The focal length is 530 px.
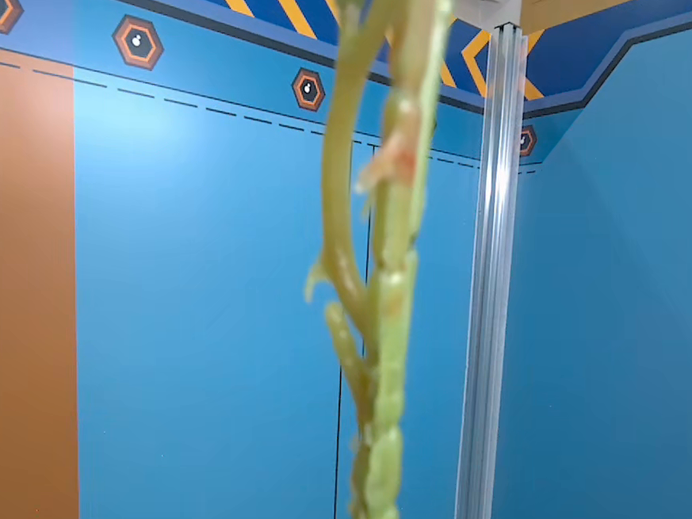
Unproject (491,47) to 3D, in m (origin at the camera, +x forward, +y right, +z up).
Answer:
(0.854, 0.225, 0.299)

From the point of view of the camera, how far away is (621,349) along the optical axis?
27.38 inches

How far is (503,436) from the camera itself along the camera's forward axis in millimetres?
842

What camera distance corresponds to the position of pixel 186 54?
58.4cm

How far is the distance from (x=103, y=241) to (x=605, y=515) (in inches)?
27.92

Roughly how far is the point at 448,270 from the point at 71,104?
53.6cm

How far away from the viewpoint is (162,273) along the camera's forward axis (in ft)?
1.880

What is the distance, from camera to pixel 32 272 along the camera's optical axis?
1.651 ft

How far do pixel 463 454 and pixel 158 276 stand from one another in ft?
1.869

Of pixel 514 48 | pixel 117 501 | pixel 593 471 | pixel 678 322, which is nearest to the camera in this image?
pixel 117 501

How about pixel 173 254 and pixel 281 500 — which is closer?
pixel 173 254

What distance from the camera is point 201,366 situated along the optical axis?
60.0 centimetres

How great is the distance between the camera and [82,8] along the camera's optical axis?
1.721 ft

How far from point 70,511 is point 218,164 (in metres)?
0.370

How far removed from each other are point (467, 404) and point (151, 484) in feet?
1.672

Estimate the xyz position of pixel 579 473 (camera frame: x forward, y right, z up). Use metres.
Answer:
(0.730, 0.338, -0.291)

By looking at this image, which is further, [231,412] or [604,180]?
[604,180]

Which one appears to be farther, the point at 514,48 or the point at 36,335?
the point at 514,48

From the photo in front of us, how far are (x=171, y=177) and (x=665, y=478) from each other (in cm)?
68.0

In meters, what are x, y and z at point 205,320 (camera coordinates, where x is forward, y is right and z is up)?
(0.602, -0.157, -0.067)

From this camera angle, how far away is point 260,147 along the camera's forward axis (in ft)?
2.087

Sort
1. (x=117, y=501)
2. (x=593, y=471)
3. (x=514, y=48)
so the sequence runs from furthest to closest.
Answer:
(x=514, y=48), (x=593, y=471), (x=117, y=501)

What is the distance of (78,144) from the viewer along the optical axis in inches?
20.65
